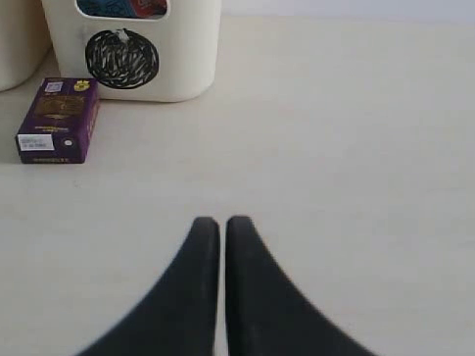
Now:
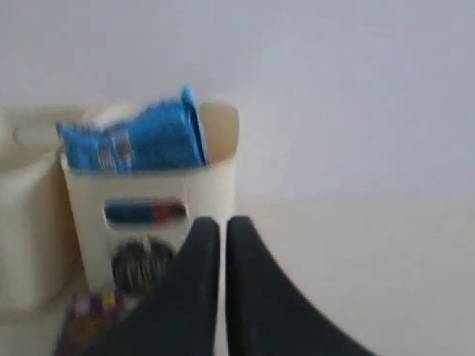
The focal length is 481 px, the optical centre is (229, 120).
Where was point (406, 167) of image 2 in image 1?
out of view
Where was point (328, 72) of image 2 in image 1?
out of view
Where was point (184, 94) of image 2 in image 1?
out of view
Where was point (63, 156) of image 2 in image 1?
out of view
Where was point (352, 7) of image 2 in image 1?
out of view
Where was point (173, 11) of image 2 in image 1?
out of view
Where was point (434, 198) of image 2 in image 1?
[425, 29]
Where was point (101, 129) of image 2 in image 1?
out of view
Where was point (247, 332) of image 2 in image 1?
on the gripper
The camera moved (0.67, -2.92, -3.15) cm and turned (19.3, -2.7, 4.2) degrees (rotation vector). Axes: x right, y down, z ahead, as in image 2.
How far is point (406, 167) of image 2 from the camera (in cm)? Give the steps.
Match in image 1: out of view, so can't triangulate
Estimated depth ≈ 67.8 cm
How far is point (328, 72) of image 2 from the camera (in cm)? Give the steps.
Match in image 1: out of view, so can't triangulate
Estimated depth ≈ 64.4 cm
